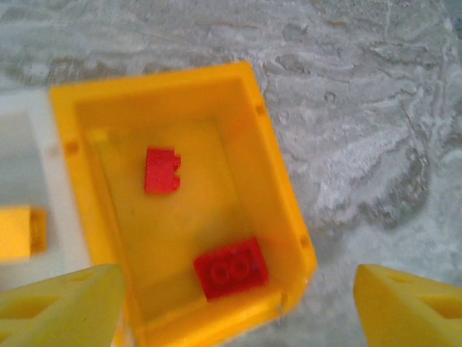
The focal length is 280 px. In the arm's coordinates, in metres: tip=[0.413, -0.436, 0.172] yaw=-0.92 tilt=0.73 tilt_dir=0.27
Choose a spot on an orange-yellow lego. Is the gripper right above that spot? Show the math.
Orange-yellow lego: pixel (22, 231)
Spot straight below the gripper: (182, 256)
Offset right in the image ≈ -0.102 m
Offset up in the image ≈ 0.018 m
Image right, in the arm's axes = (cos(yaw), sin(yaw)) = (cos(-0.92), sin(-0.92)) = (0.606, -0.796)
Image up, in the arm's axes = (-sin(yaw), cos(yaw)) = (0.796, 0.606)
Move = offset right × image right + offset up × image up = -0.102 × (0.606, -0.796) + 0.018 × (0.796, 0.606) = (-0.047, 0.092) m
Target = tip + move = (0.413, -0.436) + (-0.047, 0.092) = (0.366, -0.344) m
Distance to move = √((-0.047)² + 0.092²) = 0.103 m
Lined up (within 0.02 m)? 0.103 ≥ 0.02, so no
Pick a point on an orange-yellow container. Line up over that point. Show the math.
Orange-yellow container: pixel (270, 196)
Spot straight below the gripper: (182, 256)
Offset right in the image ≈ 0.049 m
Offset up in the image ≈ 0.041 m
Image right, in the arm's axes = (cos(yaw), sin(yaw)) = (cos(-0.92), sin(-0.92)) = (0.606, -0.796)
Image up, in the arm's axes = (-sin(yaw), cos(yaw)) = (0.796, 0.606)
Move = offset right × image right + offset up × image up = 0.049 × (0.606, -0.796) + 0.041 × (0.796, 0.606) = (0.062, -0.014) m
Target = tip + move = (0.413, -0.436) + (0.062, -0.014) = (0.475, -0.450) m
Distance to move = √(0.062² + (-0.014)²) = 0.064 m
Lined up before moving (within 0.02 m)? 0.064 ≥ 0.02, so no
